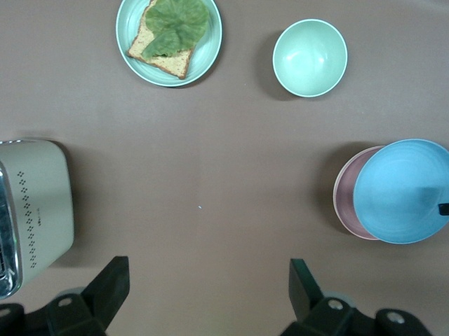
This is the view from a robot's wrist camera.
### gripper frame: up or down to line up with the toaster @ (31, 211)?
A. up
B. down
B. down

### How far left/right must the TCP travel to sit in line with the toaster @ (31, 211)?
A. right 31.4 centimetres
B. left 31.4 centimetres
B. left 31.4 centimetres

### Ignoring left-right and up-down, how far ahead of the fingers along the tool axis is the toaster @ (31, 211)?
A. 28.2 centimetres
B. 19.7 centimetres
A. 28.2 centimetres

